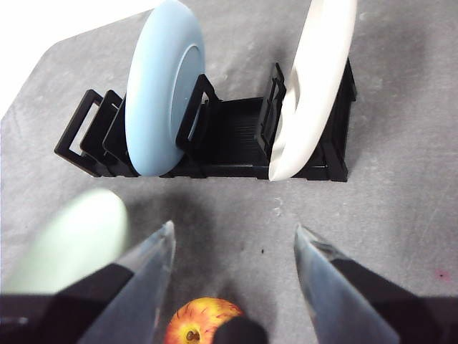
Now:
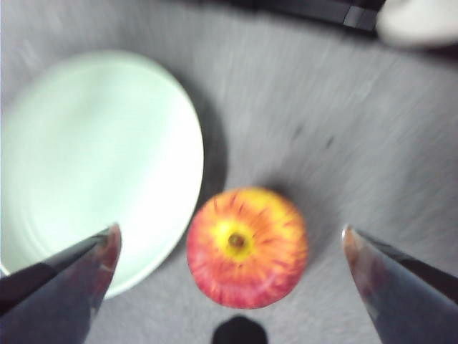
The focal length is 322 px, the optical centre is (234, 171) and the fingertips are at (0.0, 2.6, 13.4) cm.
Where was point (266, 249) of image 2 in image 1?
[207, 336]
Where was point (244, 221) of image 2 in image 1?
[193, 320]
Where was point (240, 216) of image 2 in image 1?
[191, 318]
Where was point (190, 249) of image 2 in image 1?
out of view
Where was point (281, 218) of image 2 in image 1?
[215, 313]
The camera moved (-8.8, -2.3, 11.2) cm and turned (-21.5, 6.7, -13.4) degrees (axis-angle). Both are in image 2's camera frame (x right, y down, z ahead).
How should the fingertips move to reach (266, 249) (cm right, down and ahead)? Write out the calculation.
Match in image 1: (207, 336)
Lens distortion: small
With the camera's turn undone = (207, 336) rotated by (21.5, -6.7, 13.4) degrees = (152, 192)
Parallax in x = 152 - 266 = -114 px
Pixels from centre = 152 - 234 = -82 px
Depth = (focal length * move right - pixels from centre * move ahead) / parallax = (322 * (-8.8) - (-82) * 11.2) / (-114) = (-2833.6 - (-918.4)) / (-114) = -1915.2 / (-114) = 16.8 cm
Right of the camera = (x - centre x) * depth / focal length = (266 - 234) * 16.8 / 322 = 1.7 cm
Down from the camera = (y - centre y) * depth / focal length = (249 - 171) * 16.8 / 322 = 4.1 cm
Offset = (right, down, depth) - fingertips = (1.7, 4.1, 16.8) - (0.0, 2.6, 13.4) = (1.7, 1.5, 3.4) cm
Between the fingers? no
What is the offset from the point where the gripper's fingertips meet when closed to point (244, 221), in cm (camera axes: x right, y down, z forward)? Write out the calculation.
Match in image 1: (193, 320)
Lens distortion: small
With the camera's turn undone = (193, 320) rotated by (21.5, -6.7, 13.4) degrees = (141, 176)
Parallax in x = 141 - 244 = -103 px
Pixels from centre = 141 - 234 = -93 px
Depth = (focal length * move right - pixels from centre * move ahead) / parallax = (322 * (-8.8) - (-93) * 11.2) / (-103) = (-2833.6 - (-1041.6)) / (-103) = -1792 / (-103) = 17.4 cm
Right of the camera = (x - centre x) * depth / focal length = (244 - 234) * 17.4 / 322 = 0.5 cm
Down from the camera = (y - centre y) * depth / focal length = (221 - 171) * 17.4 / 322 = 2.7 cm
Offset = (right, down, depth) - fingertips = (0.5, 2.7, 17.4) - (0.0, 2.6, 13.4) = (0.5, 0.1, 4.0) cm
Between the fingers? no
